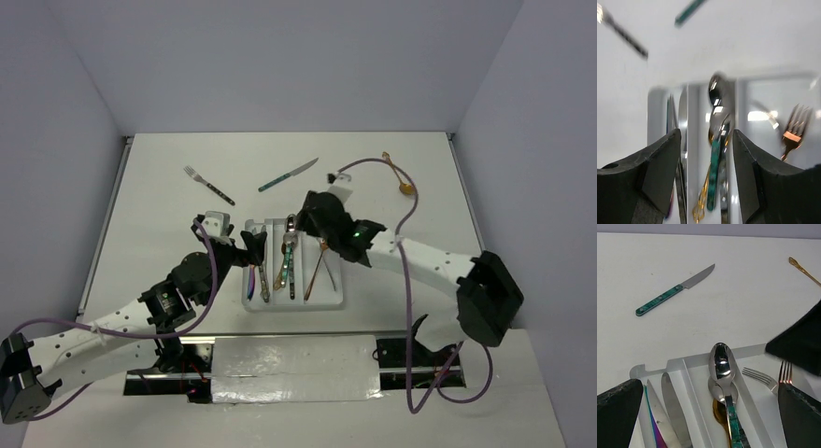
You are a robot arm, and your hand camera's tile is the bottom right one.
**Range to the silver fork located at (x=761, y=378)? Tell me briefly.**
42.1cm, roughly.

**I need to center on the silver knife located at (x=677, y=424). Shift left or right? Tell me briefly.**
Left, judging by the image.

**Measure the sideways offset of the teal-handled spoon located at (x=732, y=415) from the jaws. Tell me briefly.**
2.5cm right or so.

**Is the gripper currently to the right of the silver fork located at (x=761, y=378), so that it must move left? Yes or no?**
no

